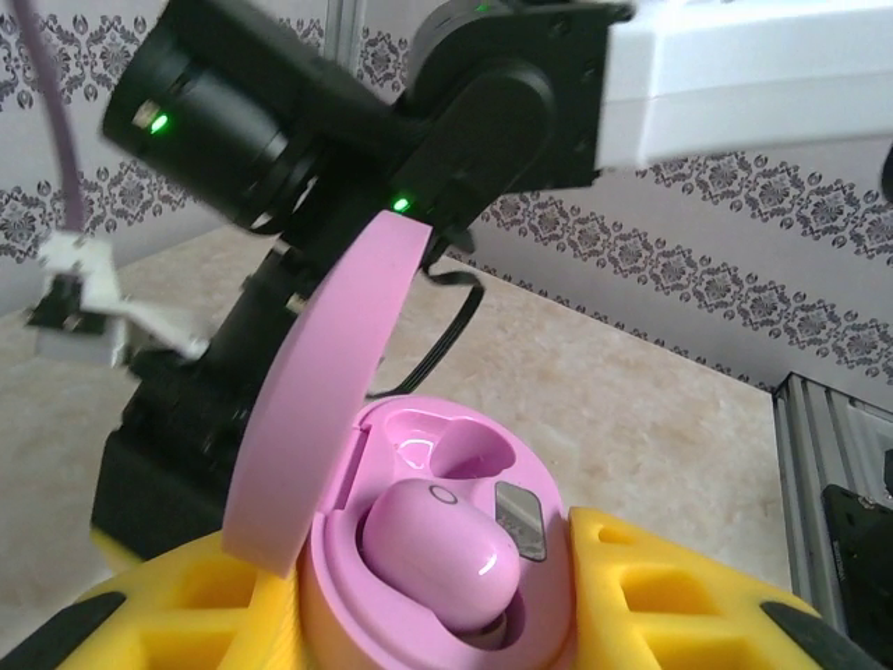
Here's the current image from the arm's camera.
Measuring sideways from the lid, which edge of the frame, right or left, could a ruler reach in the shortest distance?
left
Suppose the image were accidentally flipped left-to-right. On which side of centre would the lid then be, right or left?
right
